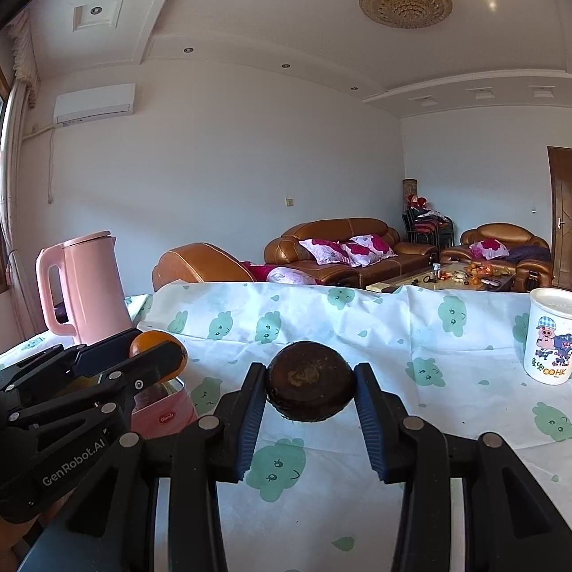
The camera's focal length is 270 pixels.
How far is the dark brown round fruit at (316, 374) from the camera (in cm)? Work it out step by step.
Actual size ≈ 3.5 cm
Edges: (277, 411), (339, 354)
Size in the image = √((339 - 277)² + (411 - 354)²) = 84 px
Distance = focal length × actual size / size in the image = 270 × 3.5 / 84 = 11.2 cm
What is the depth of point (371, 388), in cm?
9.3
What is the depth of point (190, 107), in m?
2.043
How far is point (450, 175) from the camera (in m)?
3.669
